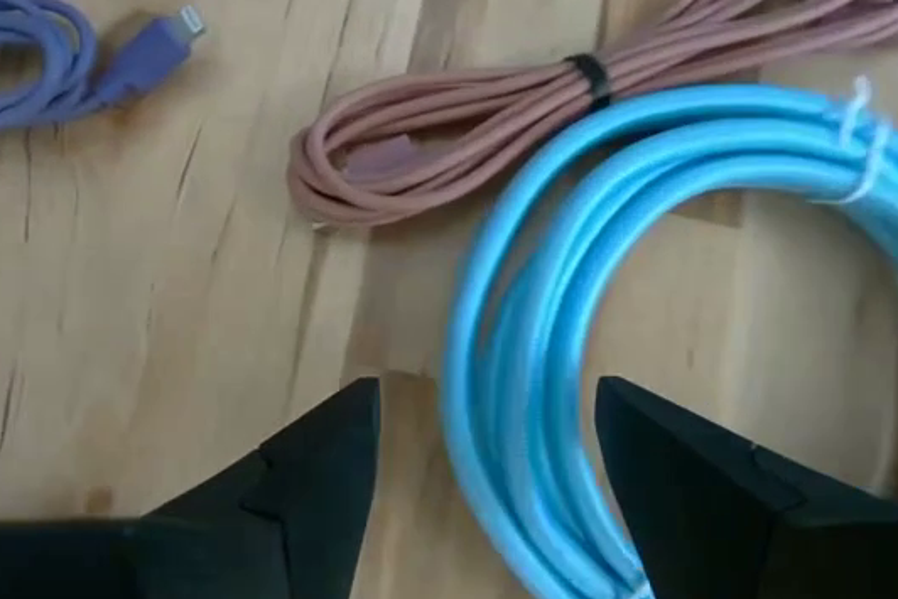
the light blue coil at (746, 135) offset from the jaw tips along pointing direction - 1.1 inches
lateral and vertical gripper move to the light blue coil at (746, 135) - Right by 2.2 inches, then up by 1.9 inches
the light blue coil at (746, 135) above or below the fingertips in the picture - Above
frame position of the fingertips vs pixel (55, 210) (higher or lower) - Lower
